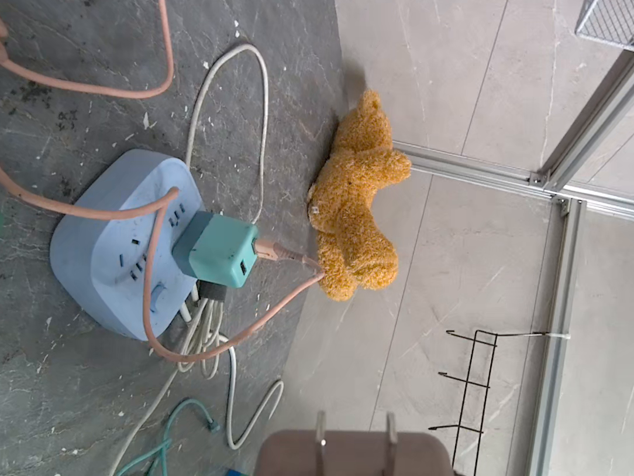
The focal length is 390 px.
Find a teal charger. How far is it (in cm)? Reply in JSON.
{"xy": [212, 250], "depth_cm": 26.1}
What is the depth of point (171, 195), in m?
0.219
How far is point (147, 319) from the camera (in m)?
0.223
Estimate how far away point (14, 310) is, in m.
0.200
